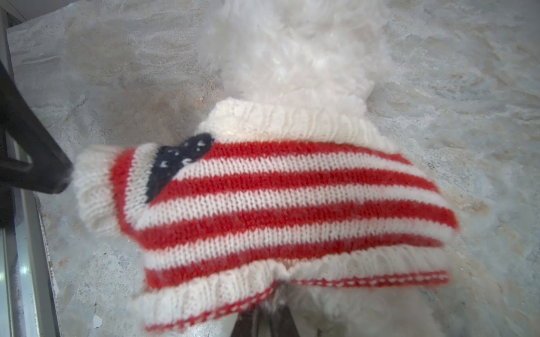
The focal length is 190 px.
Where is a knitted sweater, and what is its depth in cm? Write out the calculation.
Position in the image: (289, 197)
Edge pixels: (248, 102), (279, 281)
Span in the image = √((279 - 248)² + (281 - 102)²) = 182 px
True span ≈ 7.6 cm
Distance from the camera = focal length × true span / span in the image = 190 × 7.6 / 182 = 7.9 cm
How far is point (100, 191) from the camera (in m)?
0.077
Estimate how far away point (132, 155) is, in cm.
8.3
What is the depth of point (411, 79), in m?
0.219
